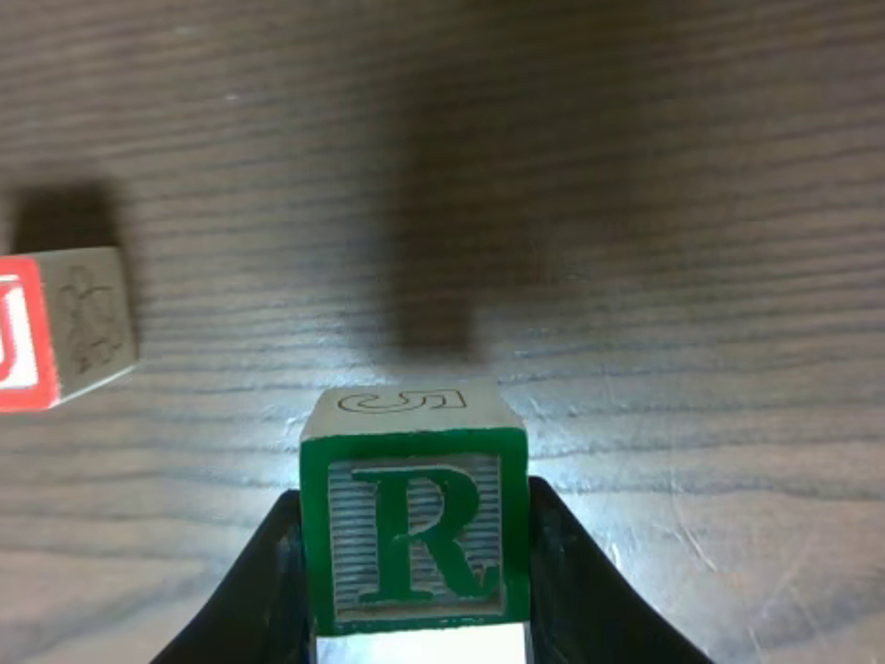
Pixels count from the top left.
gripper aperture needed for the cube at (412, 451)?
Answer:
~2.9 cm.
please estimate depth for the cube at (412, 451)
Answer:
~8.0 cm.
